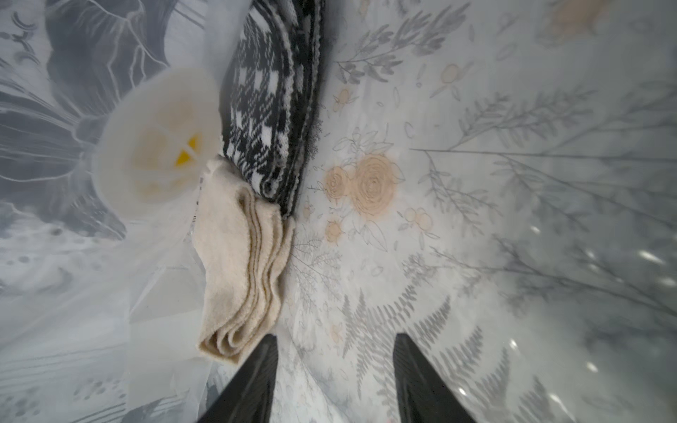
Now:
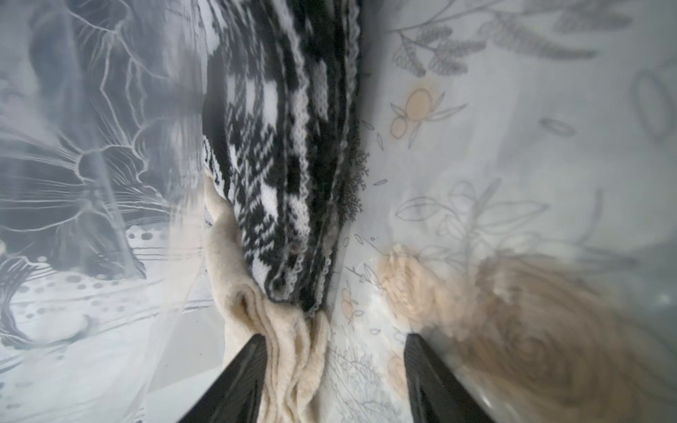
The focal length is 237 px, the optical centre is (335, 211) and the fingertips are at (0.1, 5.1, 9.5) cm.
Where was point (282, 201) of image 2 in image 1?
[274, 135]
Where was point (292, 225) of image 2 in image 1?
[278, 151]
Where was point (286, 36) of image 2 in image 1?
[286, 51]
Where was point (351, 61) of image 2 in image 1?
[315, 67]
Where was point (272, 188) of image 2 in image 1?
[269, 127]
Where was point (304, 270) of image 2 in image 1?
[283, 181]
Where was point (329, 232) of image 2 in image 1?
[298, 157]
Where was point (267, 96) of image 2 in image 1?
[272, 78]
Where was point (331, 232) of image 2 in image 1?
[300, 158]
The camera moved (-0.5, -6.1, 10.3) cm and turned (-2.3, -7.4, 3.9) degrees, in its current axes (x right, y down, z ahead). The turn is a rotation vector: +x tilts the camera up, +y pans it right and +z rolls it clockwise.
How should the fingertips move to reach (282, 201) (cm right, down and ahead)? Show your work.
In image 1: (274, 135)
Lens distortion: small, but non-square pixels can throw off triangulation
Estimated depth: about 11.0 cm
Right of the camera = (x - centre x) * depth / focal length = (282 - 335) * 11.0 / 237 = -2.5 cm
Down from the camera = (y - centre y) * depth / focal length = (201 - 211) * 11.0 / 237 = -0.5 cm
From the fingertips = (right, down, depth) - fingertips = (-2.5, -0.5, 11.0) - (0.1, 5.1, 9.5) = (-2.6, -5.6, 1.5) cm
Would the fingertips close on that exact spot? no
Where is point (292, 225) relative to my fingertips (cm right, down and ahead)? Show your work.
In image 1: (278, 151)
Lens distortion: small, but non-square pixels can throw off triangulation
Estimated depth: about 11.2 cm
Right of the camera = (x - centre x) * depth / focal length = (292 - 335) * 11.2 / 237 = -2.0 cm
Down from the camera = (y - centre y) * depth / focal length = (225 - 211) * 11.2 / 237 = 0.7 cm
From the fingertips = (right, down, depth) - fingertips = (-2.0, 0.7, 11.2) - (0.1, 5.1, 9.5) = (-2.1, -4.4, 1.7) cm
Would the fingertips close on that exact spot? no
